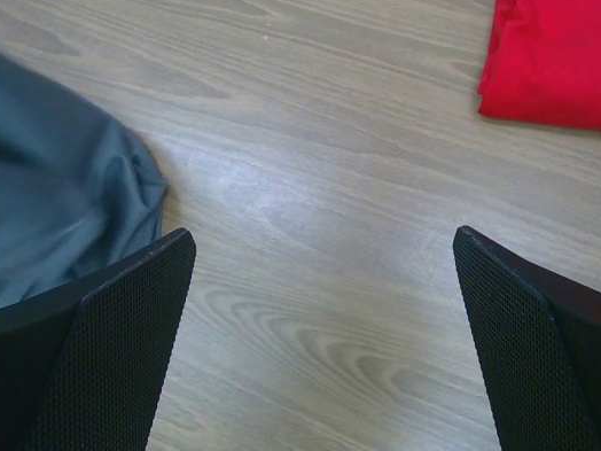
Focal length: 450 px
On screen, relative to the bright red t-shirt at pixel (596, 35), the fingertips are lower.
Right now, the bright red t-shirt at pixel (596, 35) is 24.0 centimetres from the gripper tips.
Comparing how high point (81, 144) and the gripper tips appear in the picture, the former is higher.
